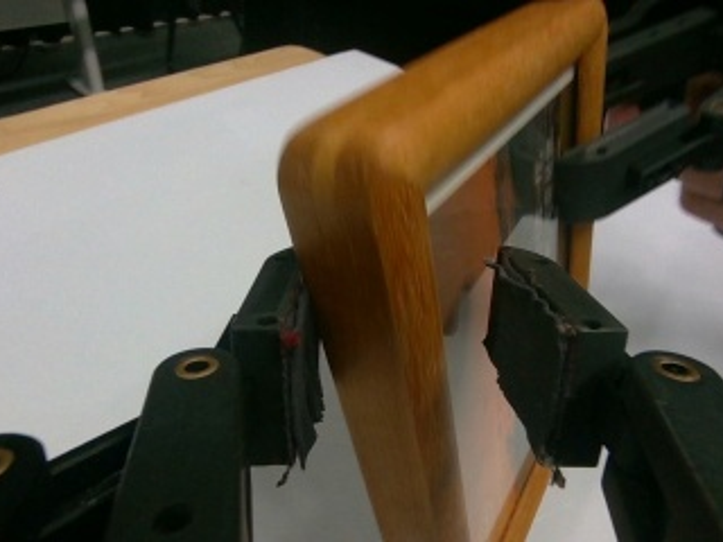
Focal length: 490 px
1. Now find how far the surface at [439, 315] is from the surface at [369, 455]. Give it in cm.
3.5 cm
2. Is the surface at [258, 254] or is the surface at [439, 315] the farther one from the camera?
I think the surface at [258, 254].
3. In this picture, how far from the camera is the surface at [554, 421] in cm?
Its depth is about 7.5 cm.
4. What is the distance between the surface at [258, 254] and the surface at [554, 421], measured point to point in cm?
Around 23.7 cm, point to point.
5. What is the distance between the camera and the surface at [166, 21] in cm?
Around 215.5 cm.
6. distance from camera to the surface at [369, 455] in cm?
The camera is 9.7 cm from the surface at [369, 455].
